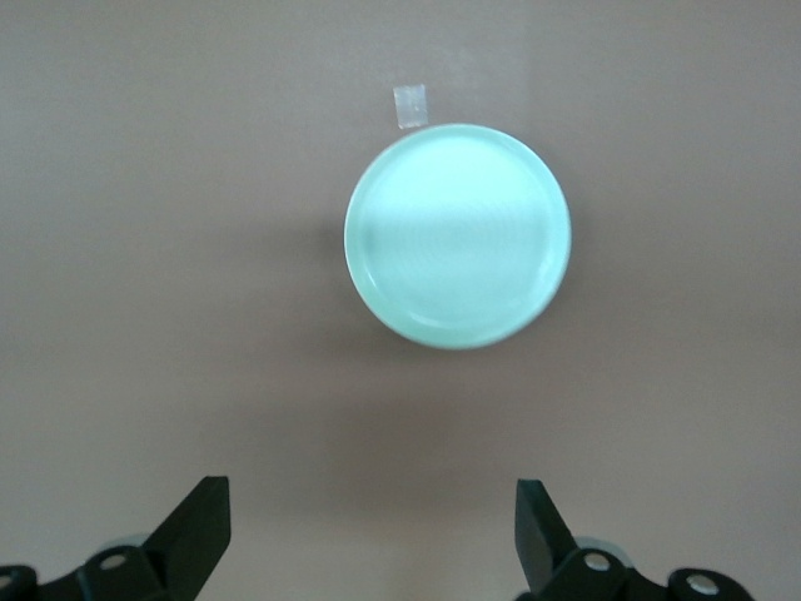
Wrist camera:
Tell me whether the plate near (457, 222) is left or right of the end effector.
right
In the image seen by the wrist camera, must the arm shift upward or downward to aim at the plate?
up
